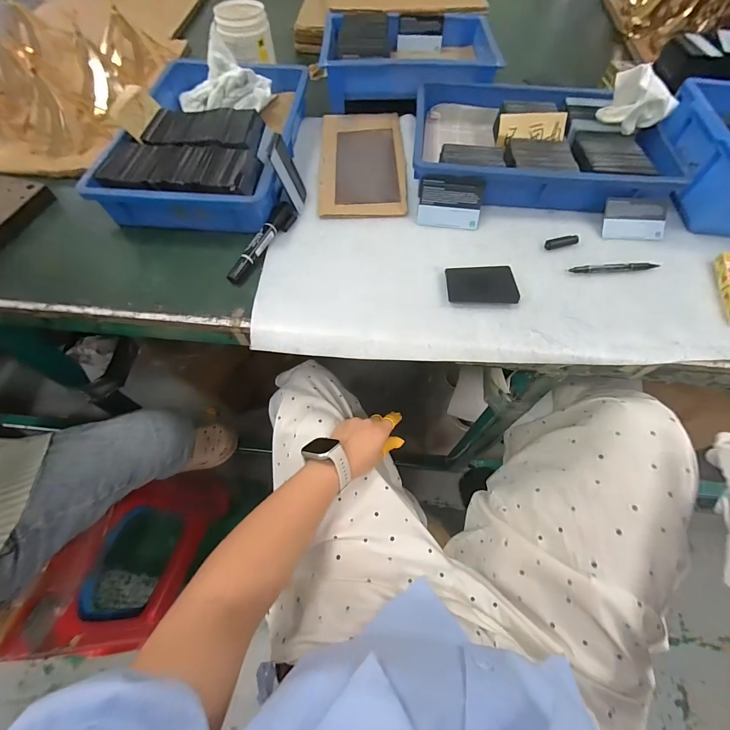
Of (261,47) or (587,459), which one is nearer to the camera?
(587,459)

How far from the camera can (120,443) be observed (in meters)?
0.528

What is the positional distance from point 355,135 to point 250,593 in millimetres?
654

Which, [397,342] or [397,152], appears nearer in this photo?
[397,342]

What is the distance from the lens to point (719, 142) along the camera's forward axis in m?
0.445

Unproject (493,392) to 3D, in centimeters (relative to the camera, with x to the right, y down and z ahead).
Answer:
(20.7, 4.4, 56.4)

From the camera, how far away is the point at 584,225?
48.7 centimetres

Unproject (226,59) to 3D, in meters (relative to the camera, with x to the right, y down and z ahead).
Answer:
(-0.229, -0.507, 0.578)

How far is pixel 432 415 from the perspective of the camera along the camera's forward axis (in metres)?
1.189

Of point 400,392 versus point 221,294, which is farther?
point 400,392

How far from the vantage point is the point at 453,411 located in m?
0.823

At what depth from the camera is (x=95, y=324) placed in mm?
441

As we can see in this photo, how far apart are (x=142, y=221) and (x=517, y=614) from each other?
642 millimetres

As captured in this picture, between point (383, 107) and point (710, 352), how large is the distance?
613 millimetres

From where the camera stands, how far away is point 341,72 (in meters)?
0.575

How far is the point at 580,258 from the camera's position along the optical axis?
46.0 centimetres

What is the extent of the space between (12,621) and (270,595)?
466 millimetres

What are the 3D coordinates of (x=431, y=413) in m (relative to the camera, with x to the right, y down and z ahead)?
(0.226, 0.167, 1.191)

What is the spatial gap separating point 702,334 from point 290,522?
1.681 ft

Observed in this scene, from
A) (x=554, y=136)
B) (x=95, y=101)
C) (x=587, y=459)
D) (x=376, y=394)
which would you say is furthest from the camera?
(x=376, y=394)

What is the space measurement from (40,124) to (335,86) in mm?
462

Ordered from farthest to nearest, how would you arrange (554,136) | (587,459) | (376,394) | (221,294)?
(376,394) > (554,136) > (221,294) > (587,459)

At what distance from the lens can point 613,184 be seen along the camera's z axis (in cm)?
46.5
